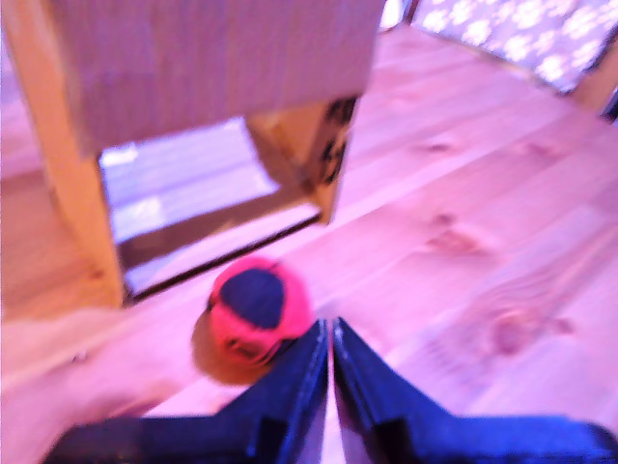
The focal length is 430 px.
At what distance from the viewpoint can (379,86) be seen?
50.0 centimetres

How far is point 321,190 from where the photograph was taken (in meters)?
0.309

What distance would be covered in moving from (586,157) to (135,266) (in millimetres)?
439

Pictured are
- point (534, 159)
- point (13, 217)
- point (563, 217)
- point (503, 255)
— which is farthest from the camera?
point (534, 159)

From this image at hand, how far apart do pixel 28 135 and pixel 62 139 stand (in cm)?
18.3

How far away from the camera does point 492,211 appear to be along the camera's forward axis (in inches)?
14.05

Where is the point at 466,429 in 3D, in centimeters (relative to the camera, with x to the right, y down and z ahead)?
(1.9, 2.4, 5.4)

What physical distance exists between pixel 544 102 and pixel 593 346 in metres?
0.364

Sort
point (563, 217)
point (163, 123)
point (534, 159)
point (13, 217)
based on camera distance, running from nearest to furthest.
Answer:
1. point (163, 123)
2. point (13, 217)
3. point (563, 217)
4. point (534, 159)

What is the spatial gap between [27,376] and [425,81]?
0.490m

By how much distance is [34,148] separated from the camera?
332 mm

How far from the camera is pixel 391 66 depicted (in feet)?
1.795

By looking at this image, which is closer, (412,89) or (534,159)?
(534,159)

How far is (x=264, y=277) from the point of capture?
0.714 ft

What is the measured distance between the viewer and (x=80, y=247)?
0.269 metres

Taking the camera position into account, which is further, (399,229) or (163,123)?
(399,229)

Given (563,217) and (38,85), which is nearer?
(38,85)

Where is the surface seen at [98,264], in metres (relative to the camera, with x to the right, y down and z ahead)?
(-0.122, 0.017, 0.252)

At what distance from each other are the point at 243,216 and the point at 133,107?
0.126 metres

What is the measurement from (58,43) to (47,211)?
0.570ft

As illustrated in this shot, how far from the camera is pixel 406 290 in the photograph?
282 mm

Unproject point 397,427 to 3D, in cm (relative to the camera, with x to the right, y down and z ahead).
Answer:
(1.1, 2.5, 5.6)

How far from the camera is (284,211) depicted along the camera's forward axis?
0.308 m
